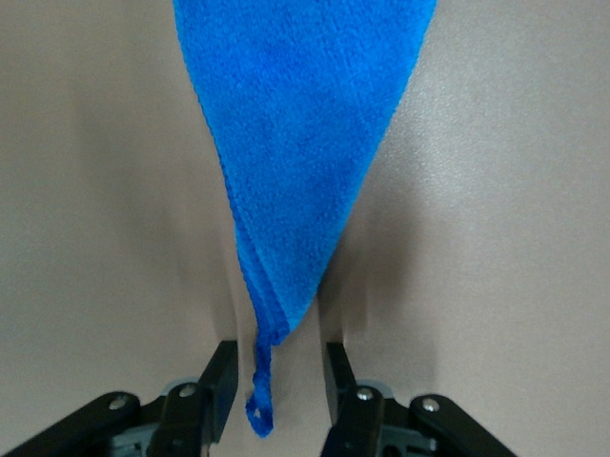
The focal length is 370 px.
> Distance from the towel at x=299, y=143 to the spot at x=29, y=19 (inches)? Not visible? Then just say 'skip'.
5.0in
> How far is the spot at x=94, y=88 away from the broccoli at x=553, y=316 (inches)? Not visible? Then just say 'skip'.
skip
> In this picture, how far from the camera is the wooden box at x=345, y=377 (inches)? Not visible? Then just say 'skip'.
skip
> what depth is the spot at x=267, y=254 at
I need it in inches.
5.5in
